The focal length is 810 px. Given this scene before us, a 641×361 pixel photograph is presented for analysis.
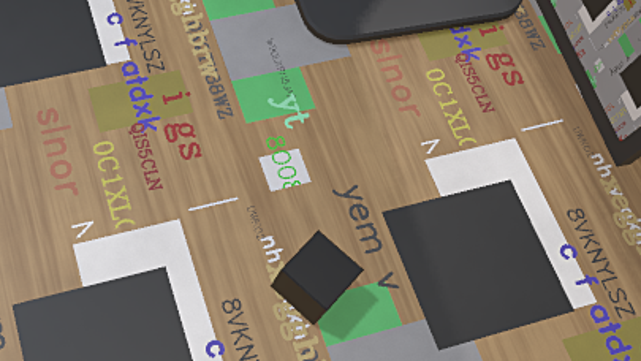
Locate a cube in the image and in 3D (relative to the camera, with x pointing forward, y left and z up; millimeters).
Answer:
(315,277), at (473, 4, -56)

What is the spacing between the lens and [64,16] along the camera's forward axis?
1.784 feet

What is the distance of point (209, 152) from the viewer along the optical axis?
0.528 m

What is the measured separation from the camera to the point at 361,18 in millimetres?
588

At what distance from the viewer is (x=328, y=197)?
535 millimetres
